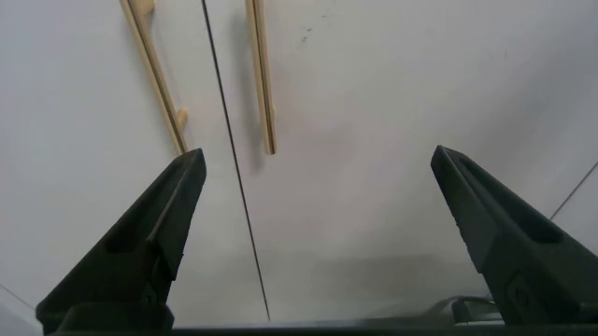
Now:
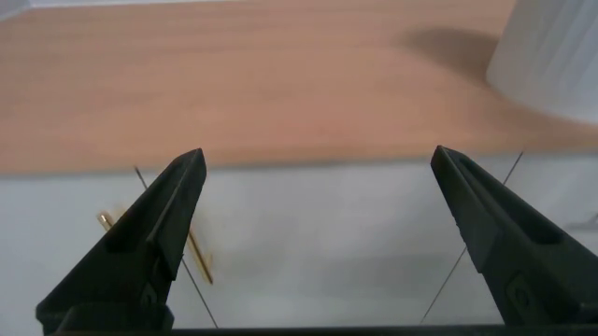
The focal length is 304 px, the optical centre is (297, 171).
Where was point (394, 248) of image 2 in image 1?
[565, 93]
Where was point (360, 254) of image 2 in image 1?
[512, 103]
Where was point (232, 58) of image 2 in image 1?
out of view
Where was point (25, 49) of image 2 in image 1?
out of view
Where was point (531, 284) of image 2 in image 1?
on the gripper
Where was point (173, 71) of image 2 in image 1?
out of view
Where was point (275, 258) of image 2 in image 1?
[387, 101]
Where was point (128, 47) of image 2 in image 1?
out of view
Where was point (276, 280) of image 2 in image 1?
[370, 162]
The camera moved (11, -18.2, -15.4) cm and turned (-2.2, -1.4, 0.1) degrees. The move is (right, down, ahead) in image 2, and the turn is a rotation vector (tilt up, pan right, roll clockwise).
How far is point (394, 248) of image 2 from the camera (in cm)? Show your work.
Match in image 1: (565, 93)
Lens distortion: too large to triangulate
Depth ~ 40.5 cm
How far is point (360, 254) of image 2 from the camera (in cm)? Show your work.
Match in image 1: (512, 103)
Lens distortion: small
Corrected for the turn = (512, 103) rotated by (2.2, 1.4, -0.1) degrees = (525, 89)
Disparity in x = 525 - 360 = 165 px
Pixels from centre = 525 - 297 = 228 px
Depth = (focal length * move right - pixels from centre * move ahead) / disparity = (304 * 11 - 228 * (-15.4)) / 165 = (3344 - (-3511.2)) / 165 = 6855.2 / 165 = 41.5 cm
